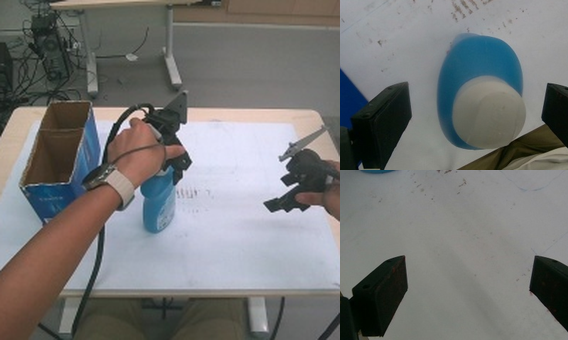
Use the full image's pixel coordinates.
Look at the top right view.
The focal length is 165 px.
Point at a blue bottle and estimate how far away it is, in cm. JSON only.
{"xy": [477, 65], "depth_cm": 8.4}
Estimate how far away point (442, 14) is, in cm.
23.4
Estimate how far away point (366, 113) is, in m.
0.07
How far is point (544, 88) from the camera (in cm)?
27.4
